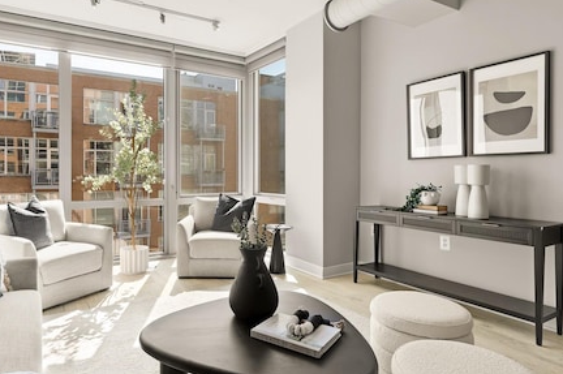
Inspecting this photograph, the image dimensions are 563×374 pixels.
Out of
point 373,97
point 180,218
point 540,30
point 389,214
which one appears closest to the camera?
point 540,30

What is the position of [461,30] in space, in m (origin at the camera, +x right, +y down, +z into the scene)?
(1.52, -1.34, 3.39)

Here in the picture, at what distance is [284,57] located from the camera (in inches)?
189

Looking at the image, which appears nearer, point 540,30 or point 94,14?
point 540,30

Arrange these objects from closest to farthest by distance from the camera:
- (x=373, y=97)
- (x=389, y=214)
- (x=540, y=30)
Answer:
(x=540, y=30), (x=389, y=214), (x=373, y=97)

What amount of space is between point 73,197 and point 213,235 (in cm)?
173

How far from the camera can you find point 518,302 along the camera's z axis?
295cm

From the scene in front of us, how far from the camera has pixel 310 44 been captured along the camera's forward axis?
414 cm

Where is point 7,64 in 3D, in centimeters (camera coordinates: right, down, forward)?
(-294, -132, 369)

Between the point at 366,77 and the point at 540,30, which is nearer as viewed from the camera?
the point at 540,30

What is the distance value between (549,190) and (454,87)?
1101 millimetres

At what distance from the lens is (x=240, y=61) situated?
537cm

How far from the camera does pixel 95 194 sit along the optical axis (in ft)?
14.1

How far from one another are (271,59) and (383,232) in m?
2.64

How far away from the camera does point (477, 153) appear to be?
10.9 feet

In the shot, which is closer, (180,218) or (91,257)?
(91,257)

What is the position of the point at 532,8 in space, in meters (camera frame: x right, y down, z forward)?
(1.82, -1.32, 2.96)

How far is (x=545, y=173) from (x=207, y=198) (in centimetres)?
320

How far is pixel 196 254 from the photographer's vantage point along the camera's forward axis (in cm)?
386

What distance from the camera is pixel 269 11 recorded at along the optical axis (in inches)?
154

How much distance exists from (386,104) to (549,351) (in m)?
2.45

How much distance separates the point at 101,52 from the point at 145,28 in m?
0.60

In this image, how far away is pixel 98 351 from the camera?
230 centimetres
